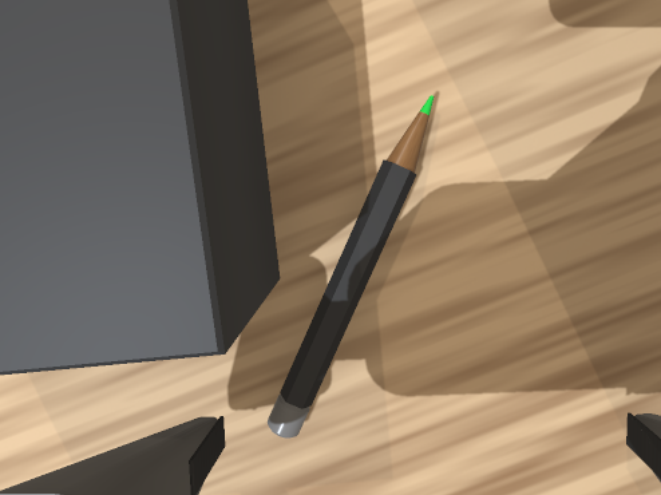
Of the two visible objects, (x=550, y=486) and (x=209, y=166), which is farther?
(x=550, y=486)

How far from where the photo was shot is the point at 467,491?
0.141 m

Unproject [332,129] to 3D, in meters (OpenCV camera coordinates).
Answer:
(0.001, -0.030, 0.130)

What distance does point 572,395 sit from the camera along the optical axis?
5.36 inches

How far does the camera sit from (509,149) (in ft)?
0.421

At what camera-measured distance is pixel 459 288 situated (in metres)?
0.134

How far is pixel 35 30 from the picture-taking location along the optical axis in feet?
0.232

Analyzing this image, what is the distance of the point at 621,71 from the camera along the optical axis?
12.5 cm

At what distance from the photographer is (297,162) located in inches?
5.16

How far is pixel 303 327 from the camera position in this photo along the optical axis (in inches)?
5.38

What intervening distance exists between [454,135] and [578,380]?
7.4 cm

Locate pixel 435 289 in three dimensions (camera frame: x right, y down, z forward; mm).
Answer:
(28, 11, 134)

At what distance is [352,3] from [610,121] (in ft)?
0.233

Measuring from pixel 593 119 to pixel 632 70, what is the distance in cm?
1.5

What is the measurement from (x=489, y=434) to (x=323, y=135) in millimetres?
93
